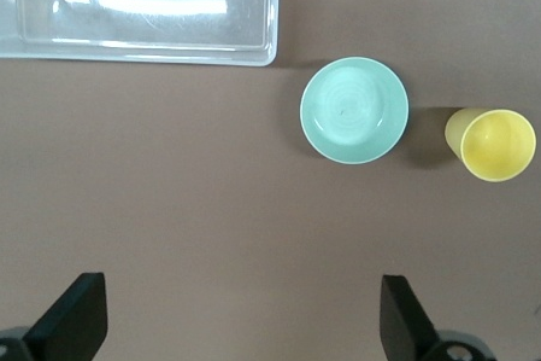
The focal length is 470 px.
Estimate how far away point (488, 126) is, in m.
0.541
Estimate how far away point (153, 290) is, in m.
0.611
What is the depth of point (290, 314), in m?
0.614
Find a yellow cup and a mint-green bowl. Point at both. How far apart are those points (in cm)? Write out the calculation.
Yellow cup: at (497, 143), depth ≈ 53.0 cm
Mint-green bowl: at (353, 110), depth ≈ 56.1 cm
Difference in the image plane ≈ 16.3 cm
Depth difference = 56.1 − 53.0 = 3.1 cm
Total distance = √(difference in the image plane² + depth difference²) = √(16.3² + 3.1²) = 16.6 cm
